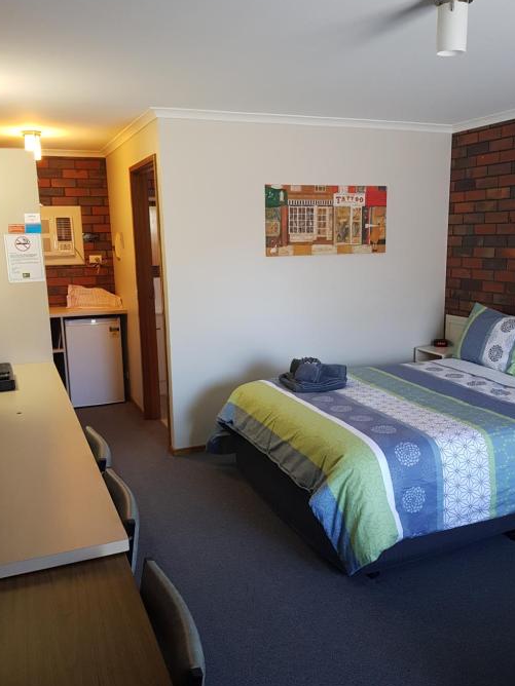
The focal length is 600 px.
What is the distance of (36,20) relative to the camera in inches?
90.4

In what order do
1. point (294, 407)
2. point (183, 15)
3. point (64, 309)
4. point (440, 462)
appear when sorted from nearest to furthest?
point (183, 15), point (440, 462), point (294, 407), point (64, 309)

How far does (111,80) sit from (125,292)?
2.53m

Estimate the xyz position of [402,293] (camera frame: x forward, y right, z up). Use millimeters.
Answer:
(4957, 1194, 410)

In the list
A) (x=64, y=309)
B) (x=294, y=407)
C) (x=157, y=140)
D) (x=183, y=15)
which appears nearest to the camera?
(x=183, y=15)

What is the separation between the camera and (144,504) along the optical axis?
3657 millimetres

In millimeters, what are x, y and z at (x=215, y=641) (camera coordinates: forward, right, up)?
(2430, -169, -1202)

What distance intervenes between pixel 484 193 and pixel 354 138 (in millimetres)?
1084

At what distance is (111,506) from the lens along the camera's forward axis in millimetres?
1714

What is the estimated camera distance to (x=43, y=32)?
2431mm

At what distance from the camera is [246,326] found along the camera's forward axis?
4.44m

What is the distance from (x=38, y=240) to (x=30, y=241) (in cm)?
4

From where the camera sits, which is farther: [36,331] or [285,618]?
[36,331]

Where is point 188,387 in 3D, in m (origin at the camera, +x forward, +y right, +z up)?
(4.36, -0.49, -0.32)

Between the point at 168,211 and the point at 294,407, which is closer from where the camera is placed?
the point at 294,407

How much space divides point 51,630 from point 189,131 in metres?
3.45

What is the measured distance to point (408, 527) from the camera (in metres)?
2.71

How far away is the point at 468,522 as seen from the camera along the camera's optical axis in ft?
9.36

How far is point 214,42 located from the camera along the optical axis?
2.58 m

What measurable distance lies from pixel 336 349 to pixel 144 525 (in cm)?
211

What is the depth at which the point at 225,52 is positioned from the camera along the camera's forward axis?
8.94 ft

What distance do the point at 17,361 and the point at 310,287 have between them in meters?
2.17

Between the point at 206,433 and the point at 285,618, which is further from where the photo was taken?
the point at 206,433
